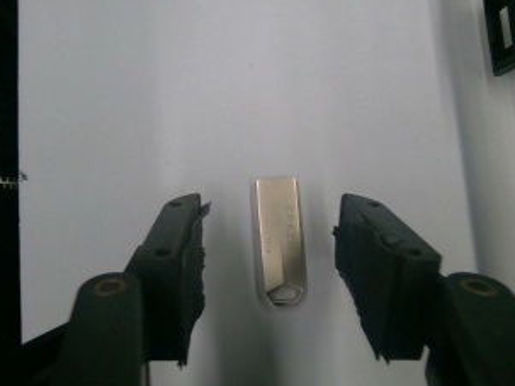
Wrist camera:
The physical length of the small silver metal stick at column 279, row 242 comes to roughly four centimetres.
